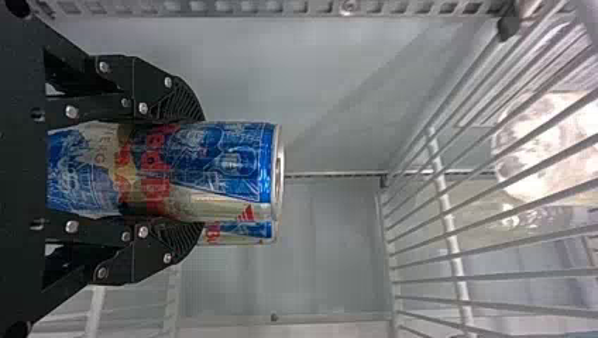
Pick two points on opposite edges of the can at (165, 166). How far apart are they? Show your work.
True span ≈ 4.4 cm
Edge pixels: (165, 215), (166, 125)
Span in pixels = sqrt((166 - 165)^2 + (215 - 125)^2) = 90 px
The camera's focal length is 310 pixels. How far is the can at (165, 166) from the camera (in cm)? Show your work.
Distance from the camera = focal length * true span / span in pixels = 310 * 4.4 / 90 = 15.2 cm
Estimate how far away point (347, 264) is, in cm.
42.5
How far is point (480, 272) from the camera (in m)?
0.431
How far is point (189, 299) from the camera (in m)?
0.406
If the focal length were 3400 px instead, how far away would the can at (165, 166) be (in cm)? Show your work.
Distance from the camera = focal length * true span / span in pixels = 3400 * 4.4 / 90 = 166.2 cm
